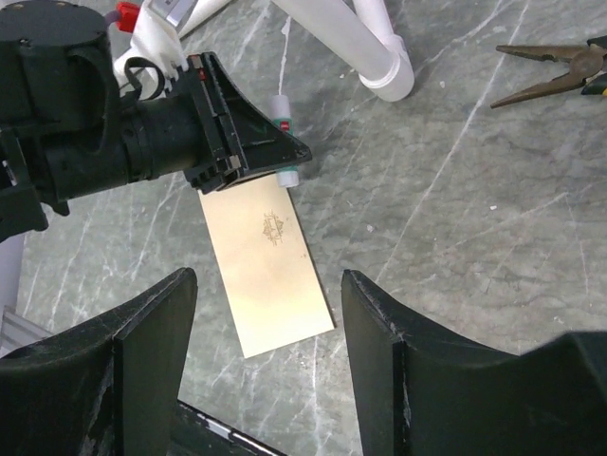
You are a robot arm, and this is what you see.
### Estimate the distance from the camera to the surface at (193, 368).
Close to 45.9cm.

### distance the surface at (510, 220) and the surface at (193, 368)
Roughly 35.5cm.

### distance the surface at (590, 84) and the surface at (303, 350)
It's about 30.4cm.

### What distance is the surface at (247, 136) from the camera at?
It's roughly 32.9cm from the lens.

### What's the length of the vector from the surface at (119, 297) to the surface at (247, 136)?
Approximately 33.1cm.

